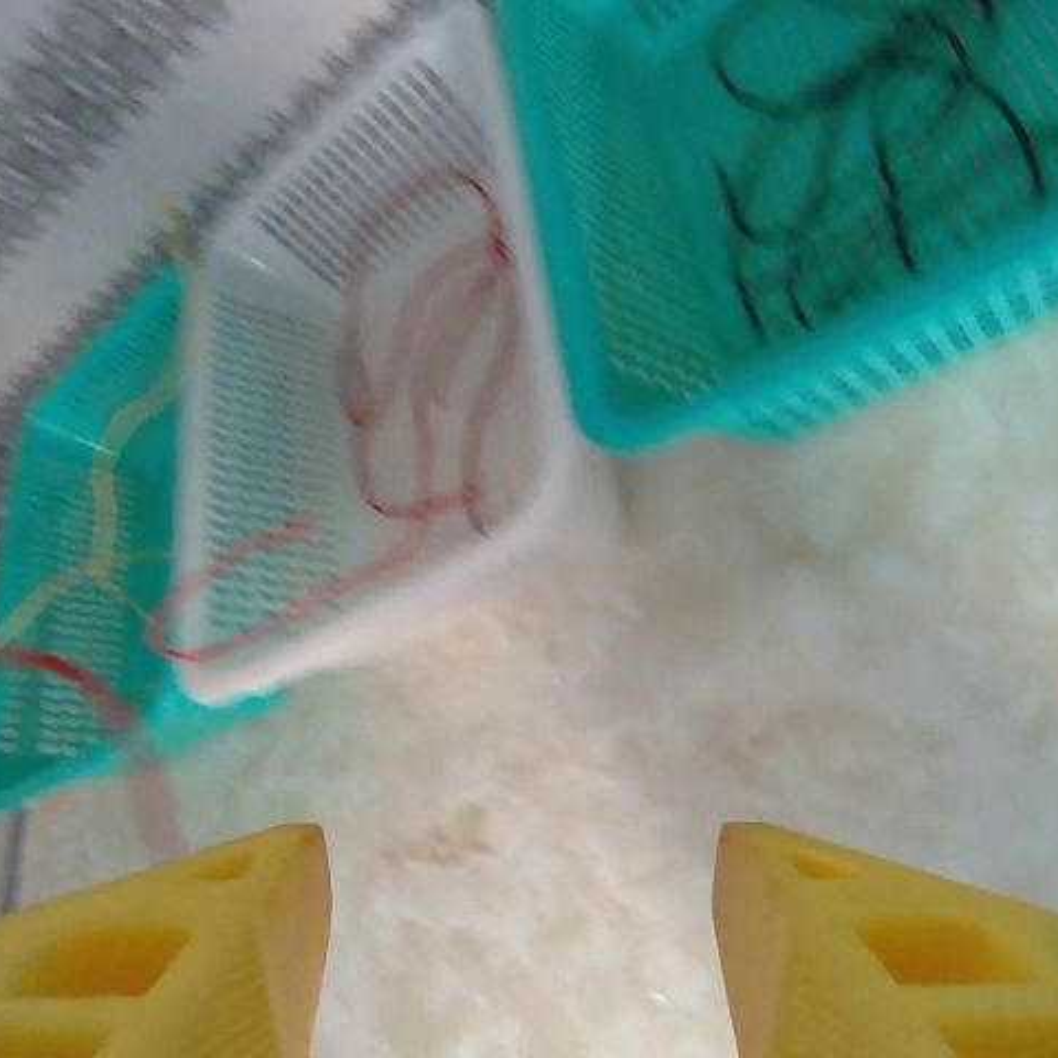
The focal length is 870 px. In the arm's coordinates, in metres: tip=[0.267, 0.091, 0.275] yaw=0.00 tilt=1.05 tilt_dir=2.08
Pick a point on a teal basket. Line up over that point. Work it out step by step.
Teal basket: at (807, 199)
Spot straight below the gripper: (1046, 893)
Gap right in the picture ~ -0.030 m
Gap up in the picture ~ 0.305 m
Picture right, in the arm's axes = (cos(yaw), sin(yaw)) = (cos(0.00), sin(0.00)) = (1.000, 0.000)
Picture up, in the arm's axes = (-sin(yaw), cos(yaw)) = (0.000, 1.000)
Move = gap right * picture right + gap up * picture up = -0.030 * (1.000, 0.000) + 0.305 * (0.000, 1.000) = (-0.030, 0.305) m
New position = tip + move = (0.267, 0.091) + (-0.030, 0.305) = (0.237, 0.396) m
Length of the move = sqrt((-0.030)**2 + 0.305**2) = 0.306 m
Lined up already (within 0.02 m)? 0.306 >= 0.02, so no
